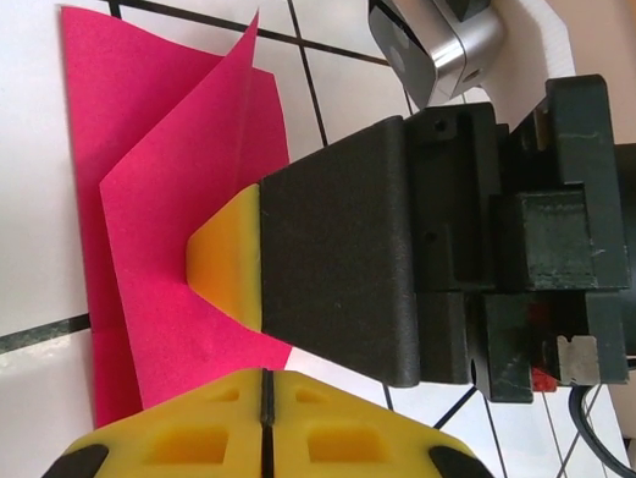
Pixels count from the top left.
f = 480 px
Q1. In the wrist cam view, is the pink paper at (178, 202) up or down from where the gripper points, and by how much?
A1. Up 7 millimetres

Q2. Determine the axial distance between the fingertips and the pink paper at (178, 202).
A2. 74 millimetres

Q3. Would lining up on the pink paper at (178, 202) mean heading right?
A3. No

